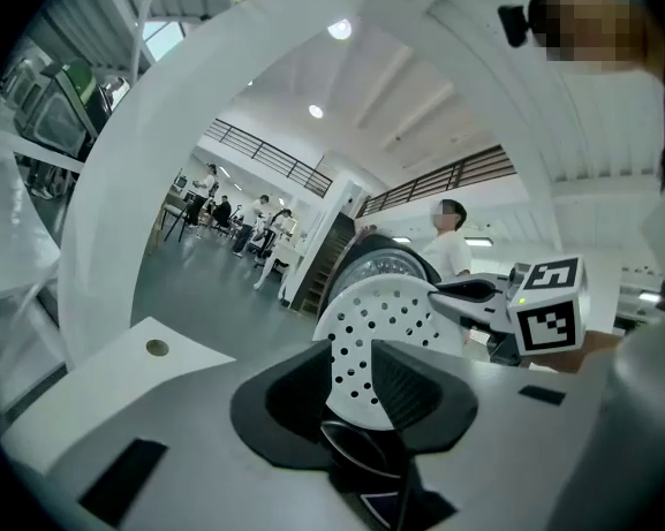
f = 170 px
From this vantage point, how far off is the spot at column 342, row 335, in metres? A rough figure will do. Answer in JSON. -> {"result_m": 0.2}
What's the distance from my viewpoint to the spot at column 506, row 229, in metres? A rough figure will do. Answer in JSON. -> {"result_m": 2.0}
Check whether the distance from the camera to the spot at column 293, row 281 is below 1.6 m. Answer in JSON. -> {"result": false}
Need depth of the spot at column 292, row 270 from the camera. (in metres) A rough figure will do. Answer in JSON. -> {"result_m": 2.7}
Which one is deeper in the image, the spot at column 249, row 137 or the spot at column 228, row 283? Answer in JSON. -> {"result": "spot at column 249, row 137"}
Can you tell if the spot at column 367, row 168 is more than 2 m away from the camera? Answer in JSON. -> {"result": true}
